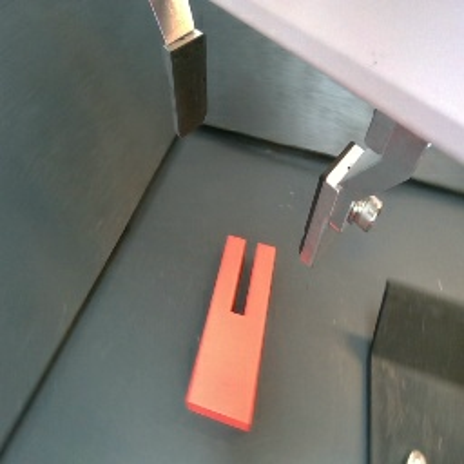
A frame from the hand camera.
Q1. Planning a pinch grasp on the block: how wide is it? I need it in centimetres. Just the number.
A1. 4.0

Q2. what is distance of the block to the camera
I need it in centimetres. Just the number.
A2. 19.3

